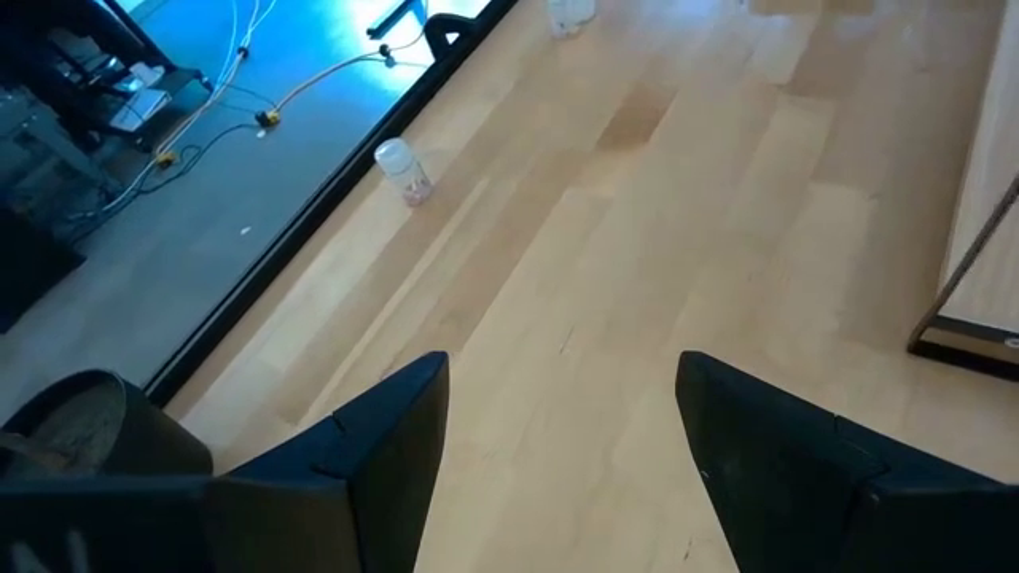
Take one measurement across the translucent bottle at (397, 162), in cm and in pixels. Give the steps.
Actual span ≈ 6.7 cm
Endpoints: (384, 141), (423, 200)
Apparent span = √((423 - 384)² + (200 - 141)²) = 71 px
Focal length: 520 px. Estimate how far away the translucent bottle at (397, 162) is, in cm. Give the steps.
Distance = focal length · actual span / apparent span = 520 · 6.7 / 71 = 49.1 cm
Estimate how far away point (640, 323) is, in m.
0.38
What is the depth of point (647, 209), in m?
0.44
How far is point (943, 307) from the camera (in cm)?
27.5
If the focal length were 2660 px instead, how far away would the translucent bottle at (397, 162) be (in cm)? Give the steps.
Distance = focal length · actual span / apparent span = 2660 · 6.7 / 71 = 251.0 cm
